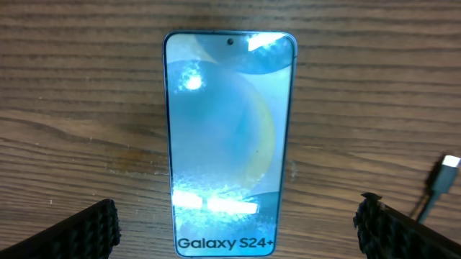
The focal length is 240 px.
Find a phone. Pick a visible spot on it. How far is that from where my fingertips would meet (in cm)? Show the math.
Where the fingertips would meet: at (228, 212), depth ≈ 9.5 cm
Phone: at (229, 68), depth ≈ 13.4 cm
Ahead = object depth - fingertip depth = 13.4 - 9.5 = 3.9 cm
Right of the fingertips ≈ 0.0 cm
Down from the fingertips ≈ -6.9 cm
Total distance = √(ahead² + right² + down²) = √(3.9² + 0.0² + (-6.9)²) = 7.9 cm
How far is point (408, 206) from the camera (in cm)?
17.9
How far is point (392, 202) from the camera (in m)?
0.177
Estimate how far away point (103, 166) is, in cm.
15.8
